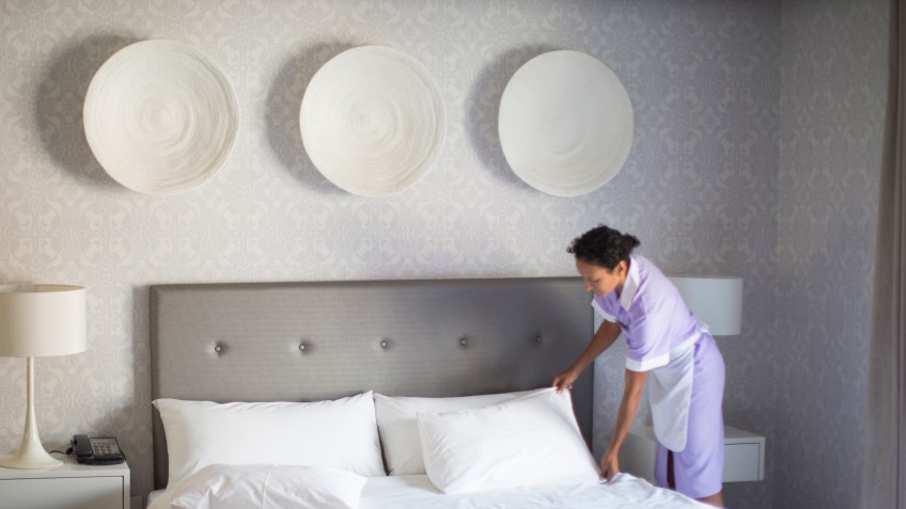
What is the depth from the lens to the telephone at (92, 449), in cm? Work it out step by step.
Edge pixels: (67, 450), (124, 455)
Actual size across the line of sight ~ 20.7 cm
Size in pixels = sqrt((124 - 67)**2 + (455 - 450)**2) = 57 px
Focal length ~ 1030 px
Depth = focal length * actual size / size in pixels = 1030 * 20.7 / 57 = 374.1 cm
